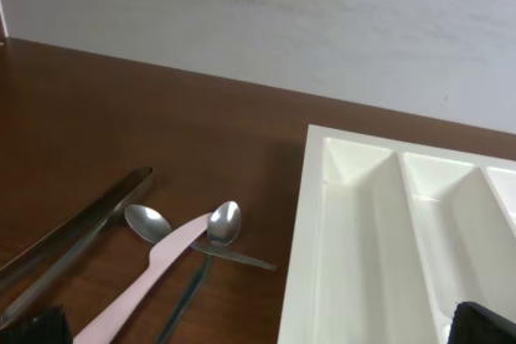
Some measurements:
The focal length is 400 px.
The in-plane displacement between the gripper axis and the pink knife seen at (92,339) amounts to 106 mm left and 125 mm down.
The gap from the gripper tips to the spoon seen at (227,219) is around 236 mm.
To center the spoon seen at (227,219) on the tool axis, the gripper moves 29 mm left and 99 mm down.
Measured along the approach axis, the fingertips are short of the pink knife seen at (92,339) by 111 mm.
